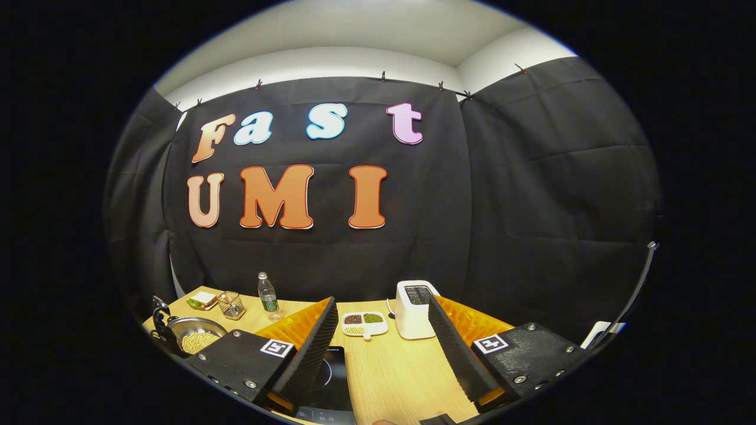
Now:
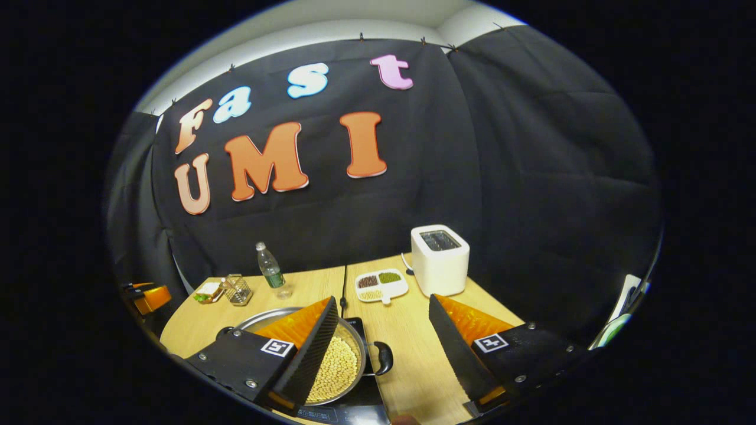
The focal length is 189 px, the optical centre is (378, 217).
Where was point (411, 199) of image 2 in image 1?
[403, 251]
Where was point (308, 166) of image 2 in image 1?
[314, 211]
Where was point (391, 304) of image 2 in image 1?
[371, 340]
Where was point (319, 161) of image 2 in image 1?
[325, 207]
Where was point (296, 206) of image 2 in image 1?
[298, 244]
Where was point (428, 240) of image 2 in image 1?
[411, 293]
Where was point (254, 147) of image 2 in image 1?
[268, 181]
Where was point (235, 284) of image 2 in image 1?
[232, 301]
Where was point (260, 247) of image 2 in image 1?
[262, 276]
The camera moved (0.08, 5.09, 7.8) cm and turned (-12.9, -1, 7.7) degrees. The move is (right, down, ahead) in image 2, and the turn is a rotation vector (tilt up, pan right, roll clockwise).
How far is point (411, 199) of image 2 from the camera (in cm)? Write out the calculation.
In image 1: (403, 251)
Lens distortion: small
With the camera's turn undone = (403, 251) rotated by (12.9, 1, -7.7) degrees = (407, 204)
Parallax in y = 204 − 199 = 5 px, too small to triangulate
Depth ≈ 75.4 cm
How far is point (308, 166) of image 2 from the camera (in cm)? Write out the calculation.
In image 1: (314, 211)
Lens distortion: too large to triangulate
Depth ≈ 64.2 cm
